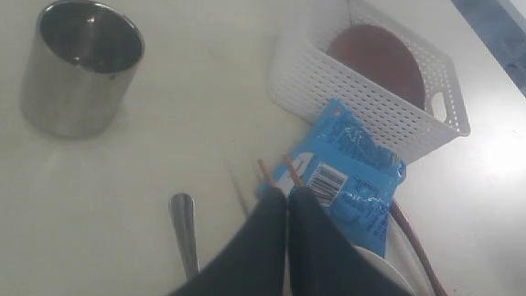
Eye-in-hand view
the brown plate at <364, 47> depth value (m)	0.551
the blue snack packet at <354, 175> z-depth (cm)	38.7
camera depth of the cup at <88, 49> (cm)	33.1
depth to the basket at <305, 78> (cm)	44.6
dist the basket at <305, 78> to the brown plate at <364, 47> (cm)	13.7
